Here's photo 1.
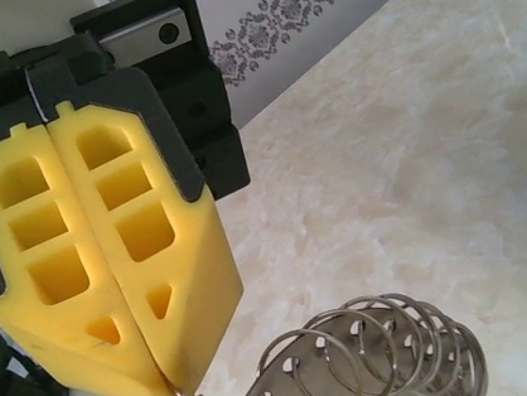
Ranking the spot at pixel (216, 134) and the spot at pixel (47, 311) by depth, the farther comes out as the spot at pixel (216, 134).
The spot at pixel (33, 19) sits 5.1 inches from the camera.
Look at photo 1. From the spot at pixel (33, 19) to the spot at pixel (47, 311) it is 3.1 inches.
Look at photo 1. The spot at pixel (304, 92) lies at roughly 26.7 inches from the camera.
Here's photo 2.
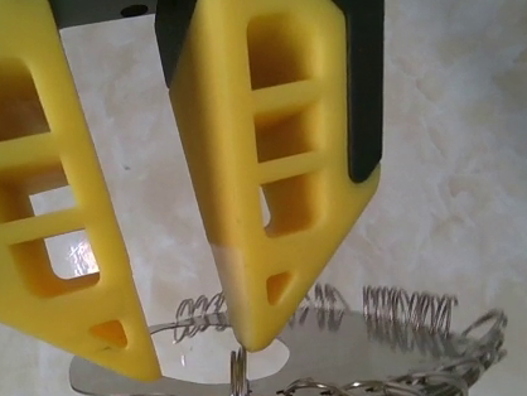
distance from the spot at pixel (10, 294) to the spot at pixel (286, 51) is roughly 2.2 inches
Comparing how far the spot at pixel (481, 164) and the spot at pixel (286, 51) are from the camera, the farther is the spot at pixel (481, 164).
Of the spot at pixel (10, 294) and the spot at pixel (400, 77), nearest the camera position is the spot at pixel (10, 294).
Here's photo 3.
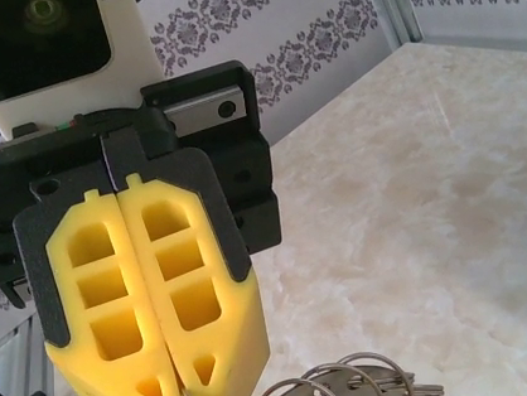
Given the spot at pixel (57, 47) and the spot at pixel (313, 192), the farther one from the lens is the spot at pixel (313, 192).
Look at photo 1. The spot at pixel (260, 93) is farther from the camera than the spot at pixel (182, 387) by 26.3 inches.
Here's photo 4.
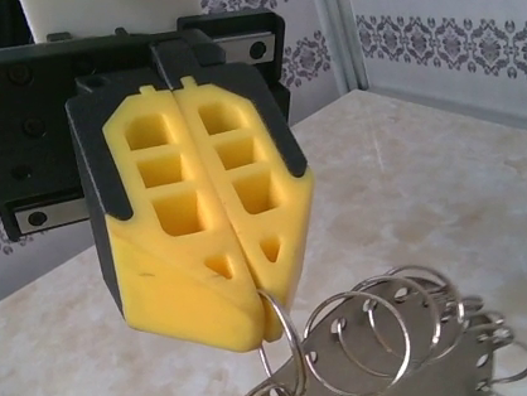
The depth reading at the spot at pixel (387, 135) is 27.3 inches.
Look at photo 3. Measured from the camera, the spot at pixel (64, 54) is 4.7 inches away.
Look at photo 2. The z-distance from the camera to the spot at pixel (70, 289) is 2.8 inches.
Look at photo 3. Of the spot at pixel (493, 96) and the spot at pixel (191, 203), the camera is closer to the spot at pixel (191, 203).
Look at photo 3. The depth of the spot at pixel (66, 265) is 4.6 inches.
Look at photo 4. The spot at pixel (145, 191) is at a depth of 4.3 inches.
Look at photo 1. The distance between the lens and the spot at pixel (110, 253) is 3.8 inches.
